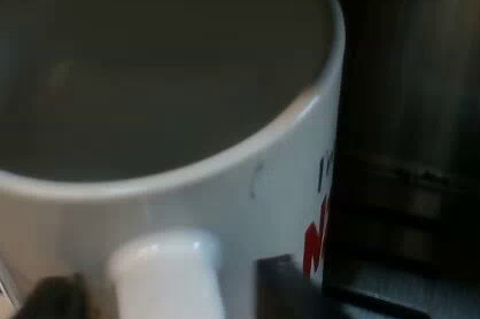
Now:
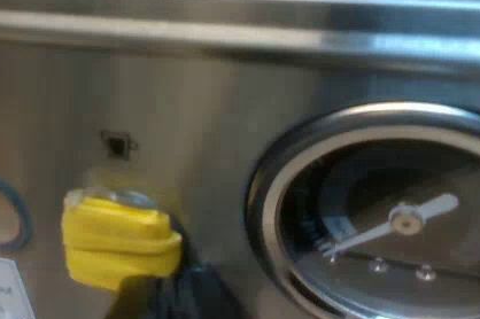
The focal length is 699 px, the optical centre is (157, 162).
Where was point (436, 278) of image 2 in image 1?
out of view
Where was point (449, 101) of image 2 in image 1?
out of view
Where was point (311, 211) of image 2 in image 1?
out of view
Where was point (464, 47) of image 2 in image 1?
out of view
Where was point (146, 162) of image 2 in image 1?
out of view
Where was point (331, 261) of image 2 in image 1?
out of view
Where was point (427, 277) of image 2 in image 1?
out of view
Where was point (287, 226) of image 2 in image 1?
out of view
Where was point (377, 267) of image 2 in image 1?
out of view
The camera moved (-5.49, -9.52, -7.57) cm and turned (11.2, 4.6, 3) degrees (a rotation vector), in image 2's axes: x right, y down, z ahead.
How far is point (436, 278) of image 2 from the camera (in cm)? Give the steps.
Same point in image 1: out of view, so can't triangulate
Depth by eye ~ 10.1 cm
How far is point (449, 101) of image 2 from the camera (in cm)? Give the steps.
Same point in image 1: out of view, so can't triangulate
Depth by eye ~ 8.6 cm
